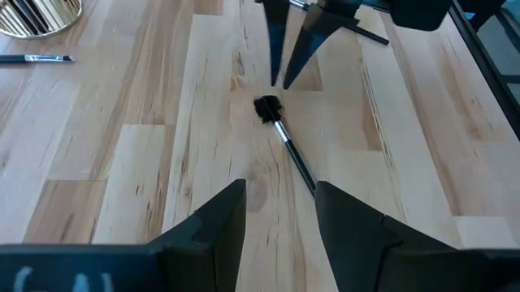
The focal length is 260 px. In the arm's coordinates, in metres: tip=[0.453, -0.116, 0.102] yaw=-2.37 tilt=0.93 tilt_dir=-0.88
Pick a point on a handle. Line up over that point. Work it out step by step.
Handle: at (291, 148)
Going straight down, the gripper lands at: (264, 245)
Error right in the picture ≈ 0.022 m
Error up in the picture ≈ 0.075 m
Picture right, in the arm's axes = (cos(yaw), sin(yaw)) = (cos(-2.37), sin(-2.37)) = (-0.717, -0.697)
Picture up, in the arm's axes = (-sin(yaw), cos(yaw)) = (0.697, -0.717)
Move = error right × picture right + error up × picture up = 0.022 × (-0.717, -0.697) + 0.075 × (0.697, -0.717) = (0.037, -0.069) m
Target = tip + move = (0.453, -0.116) + (0.037, -0.069) = (0.490, -0.185) m
Distance to move = √(0.037² + (-0.069)²) = 0.078 m
Lined up before the move (within 0.02 m)? 0.078 ≥ 0.02, so no
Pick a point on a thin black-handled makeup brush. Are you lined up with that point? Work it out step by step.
Thin black-handled makeup brush: at (268, 105)
Going straight down, the gripper lands at: (264, 245)
Error right in the picture ≈ 0.003 m
Error up in the picture ≈ 0.117 m
Picture right, in the arm's axes = (cos(yaw), sin(yaw)) = (cos(-2.37), sin(-2.37)) = (-0.717, -0.697)
Picture up, in the arm's axes = (-sin(yaw), cos(yaw)) = (0.697, -0.717)
Move = error right × picture right + error up × picture up = 0.003 × (-0.717, -0.697) + 0.117 × (0.697, -0.717) = (0.079, -0.086) m
Target = tip + move = (0.453, -0.116) + (0.079, -0.086) = (0.532, -0.202) m
Distance to move = √(0.079² + (-0.086)²) = 0.117 m
Lined up (within 0.02 m)? 0.117 ≥ 0.02, so no
